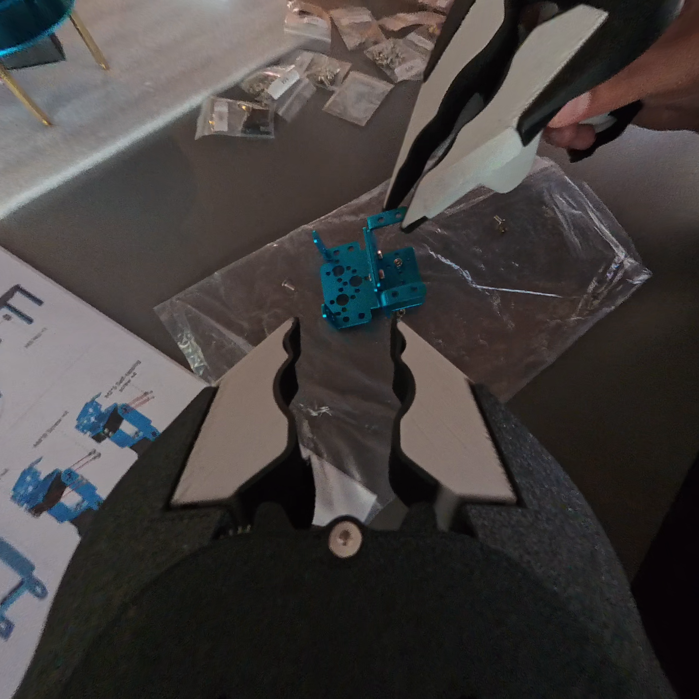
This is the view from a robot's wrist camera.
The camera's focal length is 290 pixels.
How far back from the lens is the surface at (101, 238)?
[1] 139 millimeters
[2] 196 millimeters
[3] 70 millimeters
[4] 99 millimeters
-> [2] 196 millimeters
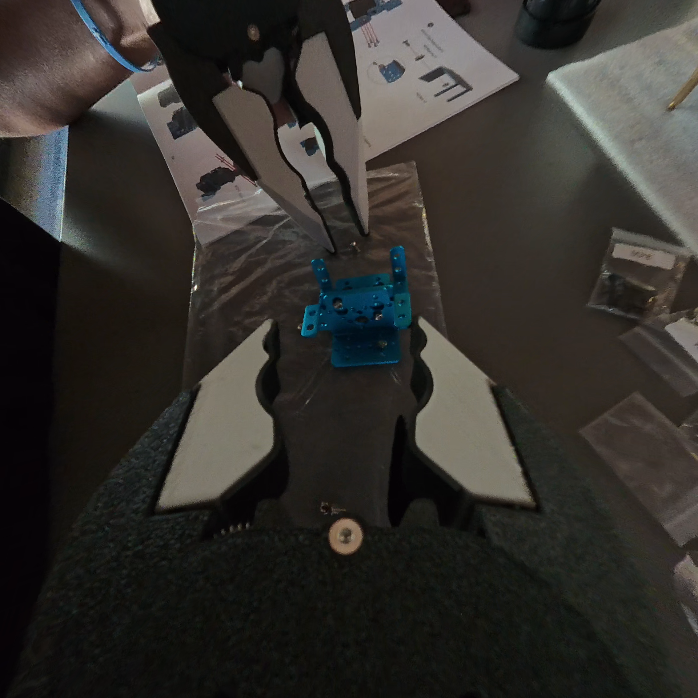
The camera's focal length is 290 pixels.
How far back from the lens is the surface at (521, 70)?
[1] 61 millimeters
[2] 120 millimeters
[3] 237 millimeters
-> [3] 237 millimeters
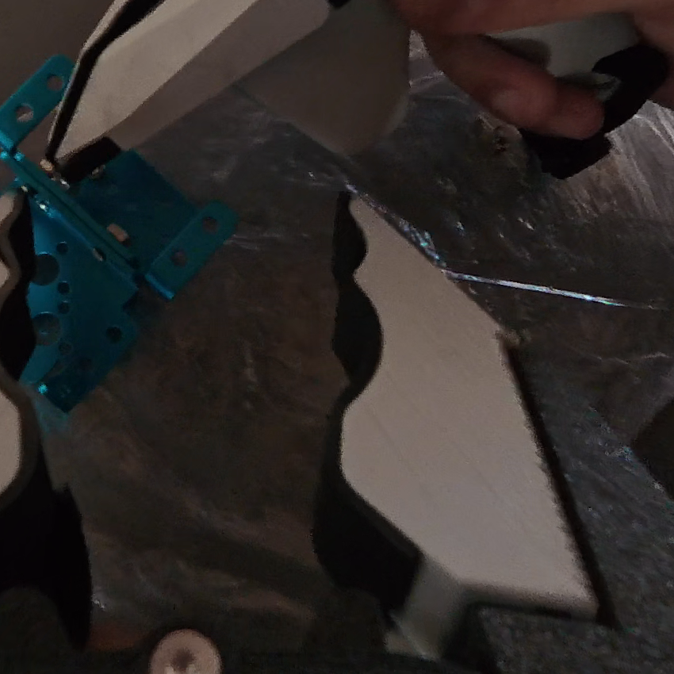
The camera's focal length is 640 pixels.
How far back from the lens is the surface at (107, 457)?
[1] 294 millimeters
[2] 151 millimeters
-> [2] 151 millimeters
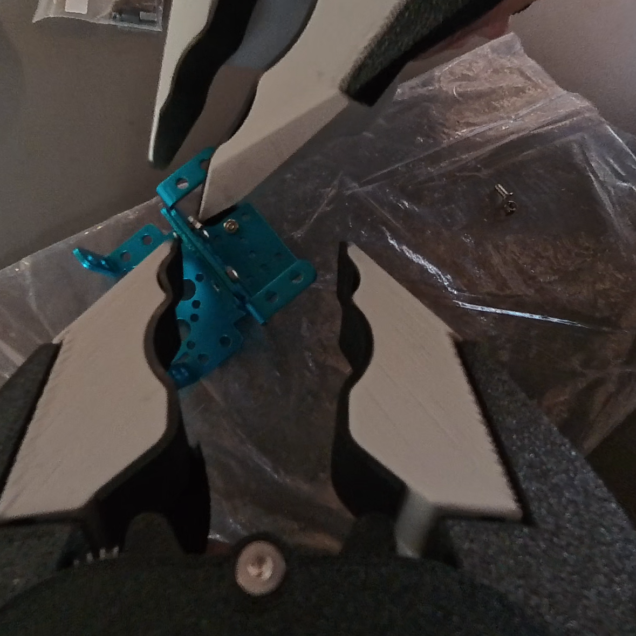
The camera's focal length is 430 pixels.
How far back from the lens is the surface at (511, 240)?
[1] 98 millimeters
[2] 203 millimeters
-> [2] 203 millimeters
